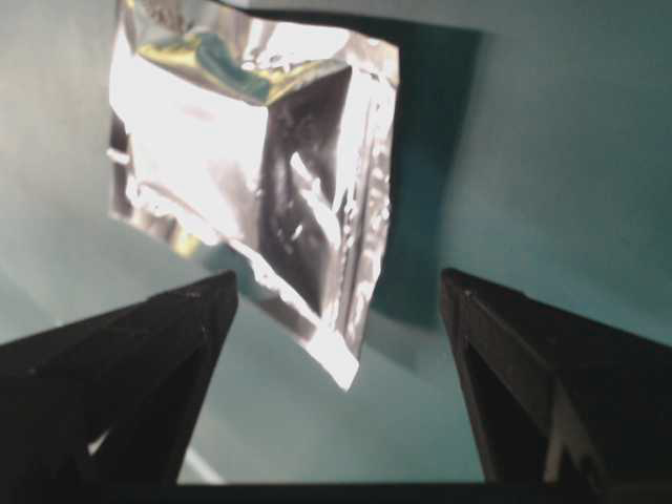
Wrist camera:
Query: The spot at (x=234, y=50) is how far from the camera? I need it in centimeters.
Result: about 26.0 centimeters
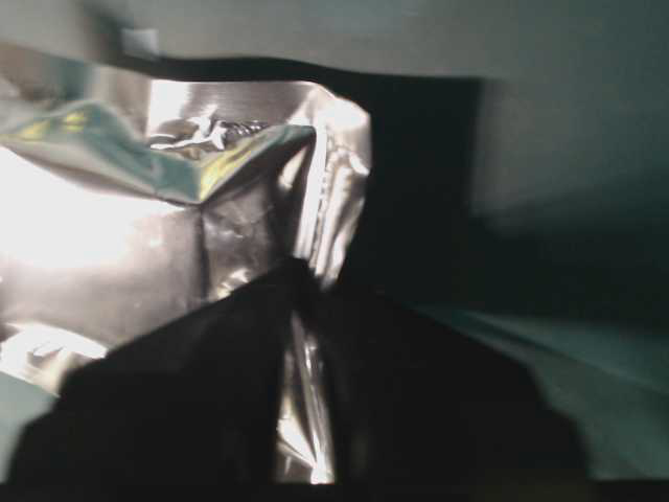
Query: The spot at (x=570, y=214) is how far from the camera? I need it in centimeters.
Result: about 11.1 centimeters
